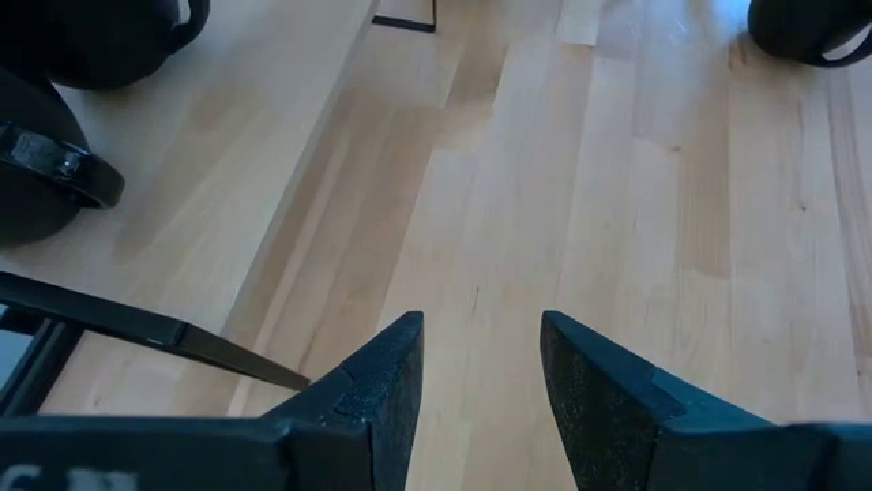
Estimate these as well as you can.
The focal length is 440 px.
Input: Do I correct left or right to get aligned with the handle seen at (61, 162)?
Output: left
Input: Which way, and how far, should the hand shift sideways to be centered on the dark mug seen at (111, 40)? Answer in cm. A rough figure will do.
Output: 19 cm left
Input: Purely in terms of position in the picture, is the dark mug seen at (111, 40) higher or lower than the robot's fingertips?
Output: higher
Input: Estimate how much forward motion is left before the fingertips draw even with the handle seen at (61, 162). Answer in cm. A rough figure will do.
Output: 10 cm
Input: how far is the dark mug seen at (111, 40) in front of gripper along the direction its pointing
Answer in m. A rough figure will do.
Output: 0.17 m
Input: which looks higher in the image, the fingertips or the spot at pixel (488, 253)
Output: the spot at pixel (488, 253)
